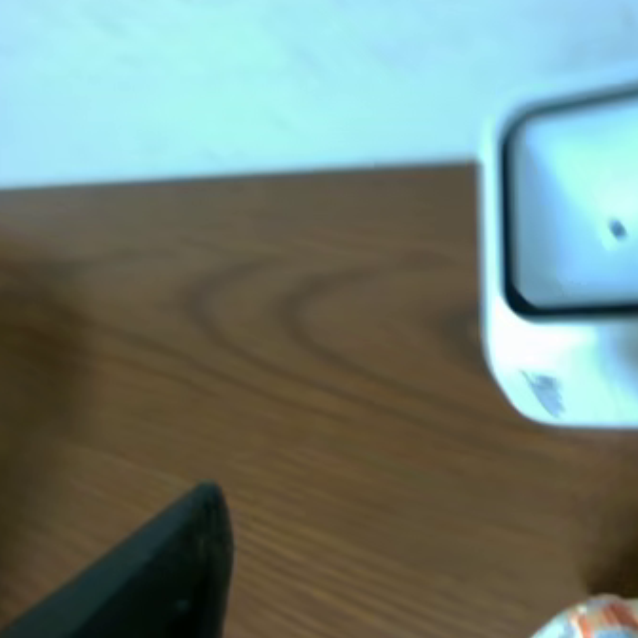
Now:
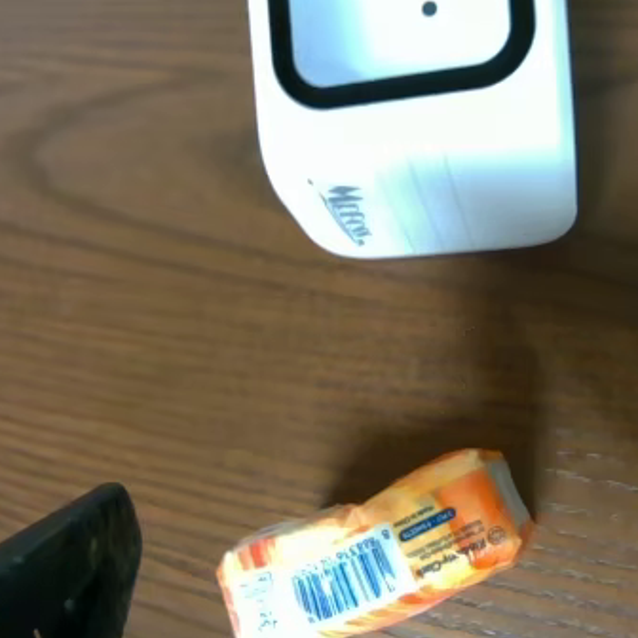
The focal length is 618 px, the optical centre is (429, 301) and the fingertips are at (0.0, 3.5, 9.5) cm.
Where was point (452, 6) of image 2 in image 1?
[637, 231]
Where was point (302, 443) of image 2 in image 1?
[497, 575]
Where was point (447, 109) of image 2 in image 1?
[635, 330]
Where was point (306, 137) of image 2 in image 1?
[522, 340]
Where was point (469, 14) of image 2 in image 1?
out of view
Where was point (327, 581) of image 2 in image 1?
out of view
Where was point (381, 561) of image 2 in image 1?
out of view
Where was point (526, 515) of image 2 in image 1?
out of view
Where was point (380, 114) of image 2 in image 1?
[581, 329]
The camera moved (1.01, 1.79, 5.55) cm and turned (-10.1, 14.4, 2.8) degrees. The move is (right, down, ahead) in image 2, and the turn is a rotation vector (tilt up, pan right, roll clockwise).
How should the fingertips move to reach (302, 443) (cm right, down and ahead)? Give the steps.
Match in image 1: (497, 575)
Lens distortion: small
With the camera's turn undone = (497, 575) rotated by (10.1, -14.4, -2.8) degrees = (351, 453)
Shift in x = 351 - 302 = 49 px
Pixels from centre = 351 - 429 = -78 px
Depth = (focal length * move right - pixels from centre * move ahead) / shift = (618 * 1.01 - (-78) * 5.55) / 49 = (624.18 - (-432.9)) / 49 = 1057.08 / 49 = 21.6 cm
Right of the camera = (x - centre x) * depth / focal length = (302 - 429) * 21.6 / 618 = -4.4 cm
Down from the camera = (y - centre y) * depth / focal length = (443 - 301) * 21.6 / 618 = 5.0 cm
Offset = (right, down, depth) - fingertips = (-4.4, 5.0, 21.6) - (0.0, 3.5, 9.5) = (-4.4, 1.5, 12.1) cm
Is that point where the fingertips would close? no
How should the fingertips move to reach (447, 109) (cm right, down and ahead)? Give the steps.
Match in image 1: (635, 330)
Lens distortion: small
With the camera's turn undone = (635, 330) rotated by (10.1, -14.4, -2.8) degrees = (472, 215)
Shift in y = 215 - 109 = 106 px
Pixels from centre = 215 - 301 = -86 px
Depth = (focal length * move down - pixels from centre * move ahead) / shift = (618 * 1.79 - (-86) * 5.55) / 106 = (1106.22 - (-477.3)) / 106 = 1583.52 / 106 = 14.9 cm
Right of the camera = (x - centre x) * depth / focal length = (447 - 429) * 14.9 / 618 = 0.4 cm
Down from the camera = (y - centre y) * depth / focal length = (109 - 301) * 14.9 / 618 = -4.6 cm
Offset = (right, down, depth) - fingertips = (0.4, -4.6, 14.9) - (0.0, 3.5, 9.5) = (0.4, -8.1, 5.4) cm
Is that point where the fingertips would close? no
